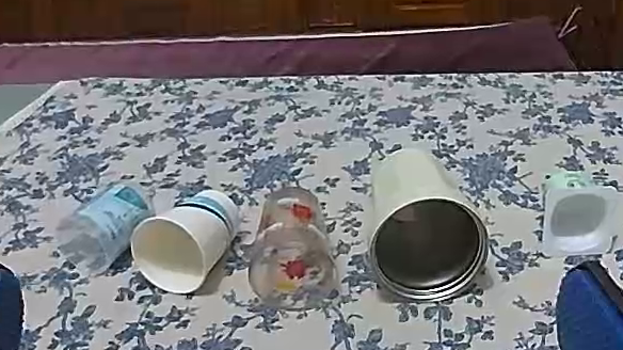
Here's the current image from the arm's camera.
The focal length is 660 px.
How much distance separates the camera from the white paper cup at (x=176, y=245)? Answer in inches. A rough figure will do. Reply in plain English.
The distance between the lens and the white paper cup at (x=176, y=245) is 20in.
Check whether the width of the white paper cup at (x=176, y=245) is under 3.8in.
yes
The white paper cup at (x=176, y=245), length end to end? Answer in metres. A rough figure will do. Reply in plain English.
Lengthwise, the white paper cup at (x=176, y=245) comes in at around 0.10m.
